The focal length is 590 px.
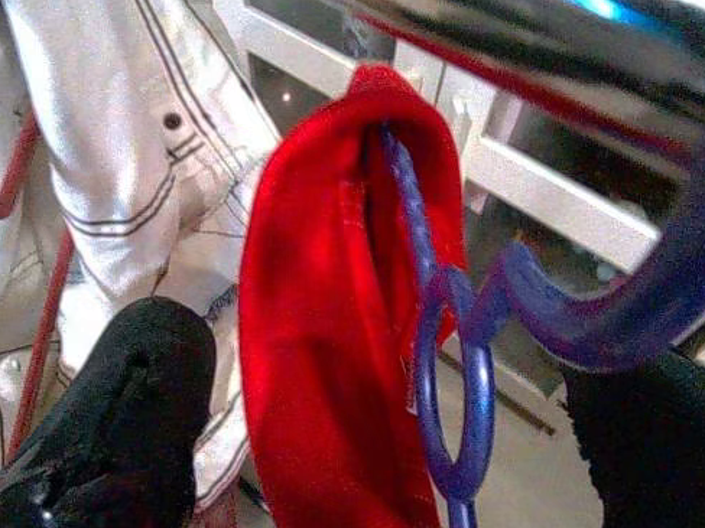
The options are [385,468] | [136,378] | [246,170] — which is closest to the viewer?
[136,378]

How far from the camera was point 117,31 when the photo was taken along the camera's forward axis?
23.1 centimetres

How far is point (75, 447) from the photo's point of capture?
64 mm

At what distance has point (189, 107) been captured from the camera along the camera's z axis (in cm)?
27.0

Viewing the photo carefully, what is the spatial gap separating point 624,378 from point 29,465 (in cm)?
7.3

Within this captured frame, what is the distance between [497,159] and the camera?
692mm

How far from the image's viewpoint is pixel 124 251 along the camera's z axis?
25.9cm

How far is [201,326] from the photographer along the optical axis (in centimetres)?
9.6

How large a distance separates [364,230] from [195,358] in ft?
0.275

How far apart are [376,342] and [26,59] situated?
161 millimetres

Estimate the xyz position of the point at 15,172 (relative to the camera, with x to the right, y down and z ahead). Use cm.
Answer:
(-12.2, -3.3, 20.9)

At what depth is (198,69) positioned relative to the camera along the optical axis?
0.904 ft

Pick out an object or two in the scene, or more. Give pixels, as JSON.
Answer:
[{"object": "purple hanger", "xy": [460, 417]}]

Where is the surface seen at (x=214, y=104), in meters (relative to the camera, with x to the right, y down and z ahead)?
(-0.067, -0.077, 0.283)

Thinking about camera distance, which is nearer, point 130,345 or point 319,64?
point 130,345

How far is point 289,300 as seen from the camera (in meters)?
0.158

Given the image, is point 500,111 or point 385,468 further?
point 500,111
